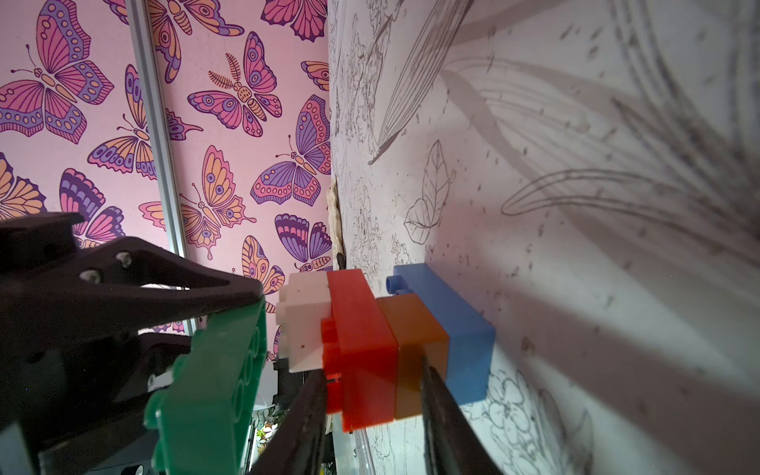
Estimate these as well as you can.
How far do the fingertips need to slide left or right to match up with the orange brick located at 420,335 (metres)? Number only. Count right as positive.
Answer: +0.017
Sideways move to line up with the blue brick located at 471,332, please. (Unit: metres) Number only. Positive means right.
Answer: +0.035
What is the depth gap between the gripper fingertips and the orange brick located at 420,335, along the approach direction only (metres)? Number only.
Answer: 0.009
